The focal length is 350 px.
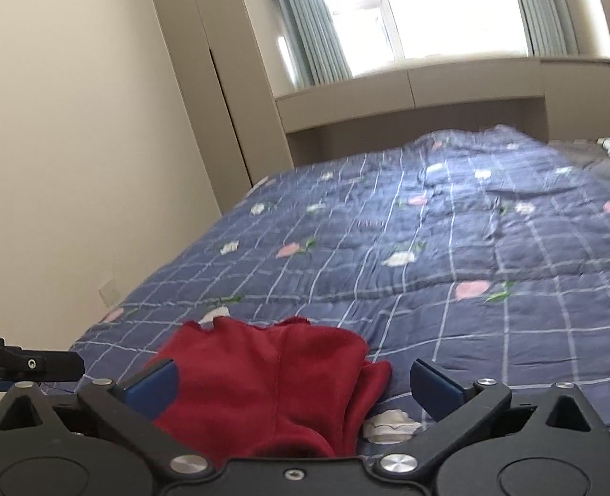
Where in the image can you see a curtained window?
(434, 7)

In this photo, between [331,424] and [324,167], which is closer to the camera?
[331,424]

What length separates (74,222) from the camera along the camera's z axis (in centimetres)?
123.7

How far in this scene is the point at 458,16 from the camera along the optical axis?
5.627 feet

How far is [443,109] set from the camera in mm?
1645

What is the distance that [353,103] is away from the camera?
1.683 metres

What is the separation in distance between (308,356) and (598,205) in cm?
55.9

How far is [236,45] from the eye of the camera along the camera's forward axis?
1681 mm

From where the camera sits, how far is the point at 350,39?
2028mm

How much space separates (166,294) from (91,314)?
0.908m

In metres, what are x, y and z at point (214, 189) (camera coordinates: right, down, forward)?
(-0.545, -0.360, 2.119)

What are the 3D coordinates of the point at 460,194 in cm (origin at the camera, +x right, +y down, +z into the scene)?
(30.4, -10.8, 65.3)

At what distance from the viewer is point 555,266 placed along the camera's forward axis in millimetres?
377

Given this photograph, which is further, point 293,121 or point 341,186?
point 293,121

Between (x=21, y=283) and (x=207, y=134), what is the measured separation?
1.334m

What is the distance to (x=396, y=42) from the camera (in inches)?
77.27

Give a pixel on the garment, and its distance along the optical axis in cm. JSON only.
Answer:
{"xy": [270, 385], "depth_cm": 29.7}

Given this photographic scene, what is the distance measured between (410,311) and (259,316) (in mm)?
204

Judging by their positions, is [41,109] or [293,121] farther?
[293,121]
